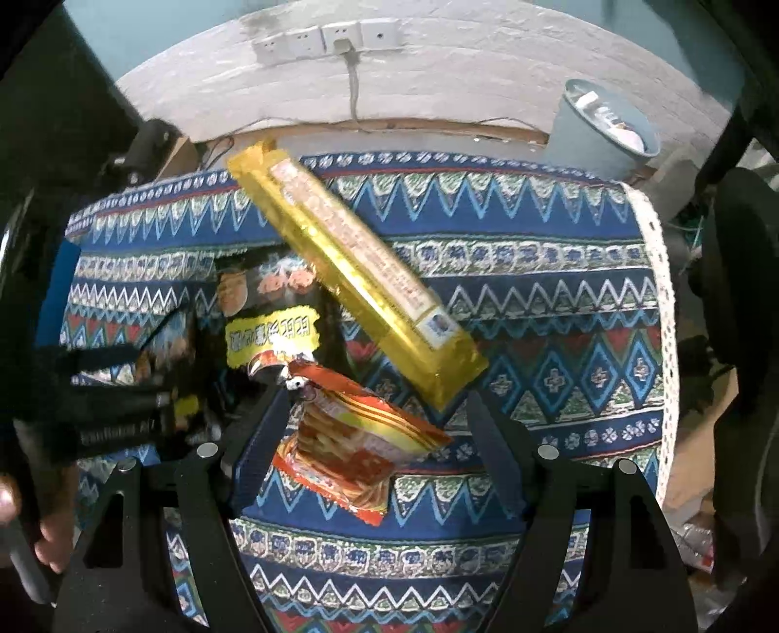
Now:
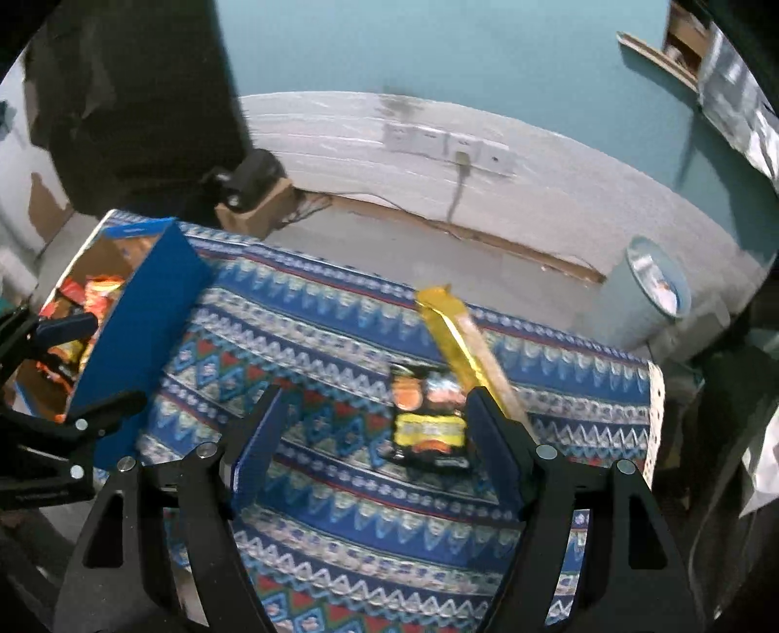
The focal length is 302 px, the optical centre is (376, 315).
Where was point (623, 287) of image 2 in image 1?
[572, 133]
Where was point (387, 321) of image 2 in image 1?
[218, 215]
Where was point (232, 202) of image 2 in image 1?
[133, 181]
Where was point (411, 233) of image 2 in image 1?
[318, 143]
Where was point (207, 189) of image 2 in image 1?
[110, 181]
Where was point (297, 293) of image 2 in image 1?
[137, 228]
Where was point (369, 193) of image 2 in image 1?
[265, 118]
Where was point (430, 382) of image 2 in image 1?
[261, 268]
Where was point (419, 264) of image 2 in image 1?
hidden
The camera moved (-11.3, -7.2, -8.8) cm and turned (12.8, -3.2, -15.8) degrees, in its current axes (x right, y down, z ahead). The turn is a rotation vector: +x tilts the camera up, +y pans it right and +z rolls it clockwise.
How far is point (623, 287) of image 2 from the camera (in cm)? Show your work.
Same point in image 1: (572, 133)
Lens distortion: too large to triangulate
Estimated depth ≈ 53.0 cm
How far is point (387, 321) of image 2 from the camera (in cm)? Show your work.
Same point in image 1: (218, 215)
Lens distortion: too large to triangulate
Estimated depth ≈ 33.3 cm
